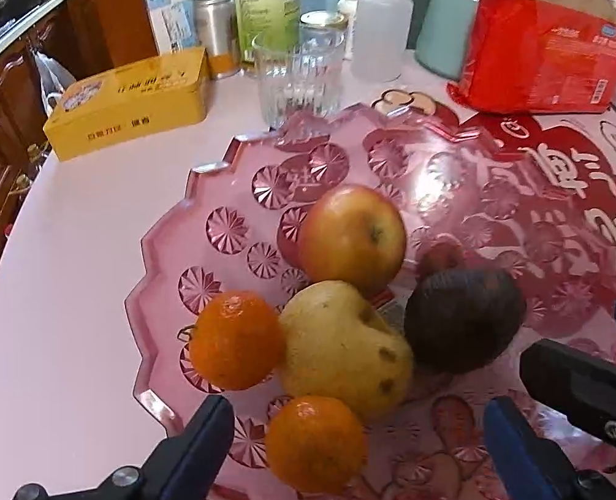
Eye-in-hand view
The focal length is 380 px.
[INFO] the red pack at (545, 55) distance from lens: 12in
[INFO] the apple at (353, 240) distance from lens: 8in
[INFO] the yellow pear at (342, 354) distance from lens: 6in
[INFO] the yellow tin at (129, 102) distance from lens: 13in
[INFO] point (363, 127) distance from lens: 10in
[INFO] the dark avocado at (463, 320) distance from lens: 6in
